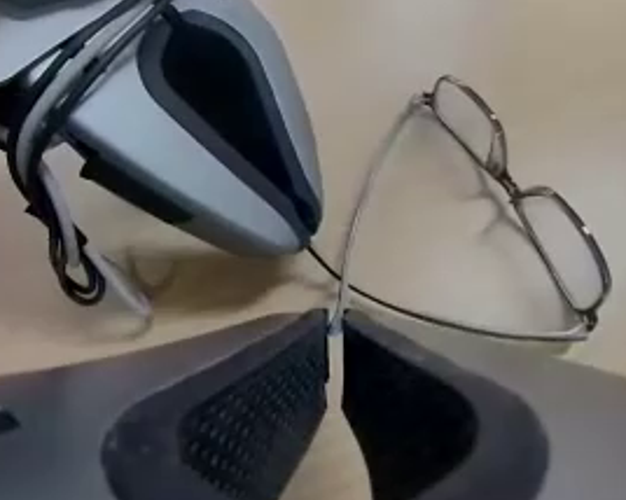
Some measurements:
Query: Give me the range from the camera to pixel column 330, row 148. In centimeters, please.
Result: 19.5 cm.
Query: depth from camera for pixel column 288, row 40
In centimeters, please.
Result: 23.7 cm.
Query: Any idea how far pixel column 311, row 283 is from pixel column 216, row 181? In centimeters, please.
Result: 7.6 cm.
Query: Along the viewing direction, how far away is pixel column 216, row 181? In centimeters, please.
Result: 10.7 cm.
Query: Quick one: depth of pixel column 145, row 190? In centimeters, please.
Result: 9.9 cm.
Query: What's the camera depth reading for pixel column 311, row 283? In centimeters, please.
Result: 16.8 cm.
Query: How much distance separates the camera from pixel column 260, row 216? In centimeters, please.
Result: 11.8 cm.
